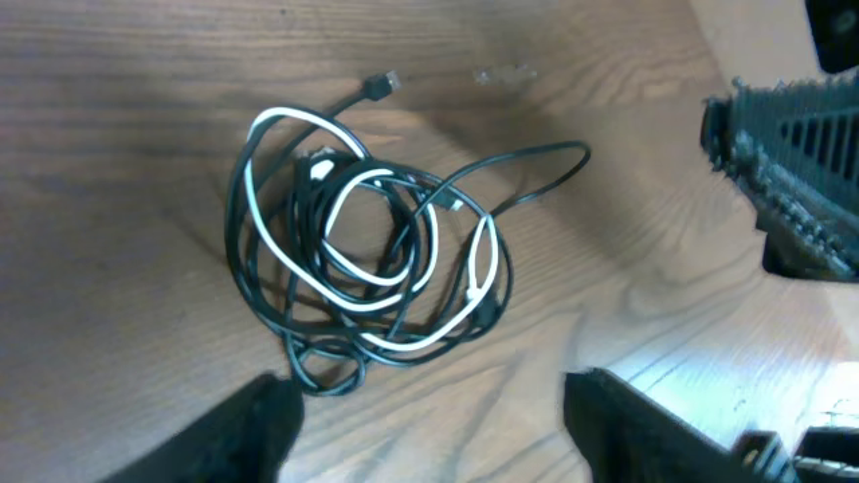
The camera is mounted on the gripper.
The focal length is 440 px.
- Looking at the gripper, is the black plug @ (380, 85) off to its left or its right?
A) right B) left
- B
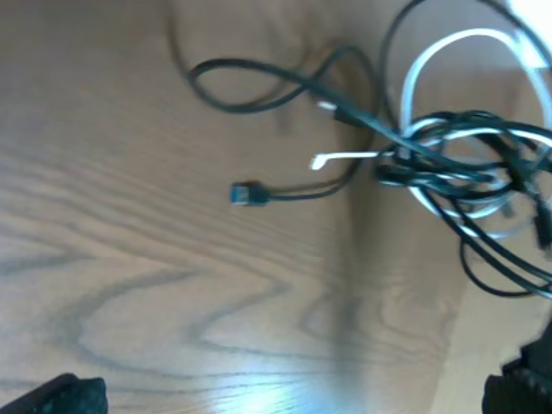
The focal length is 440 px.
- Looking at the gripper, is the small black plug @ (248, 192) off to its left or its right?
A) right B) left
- B
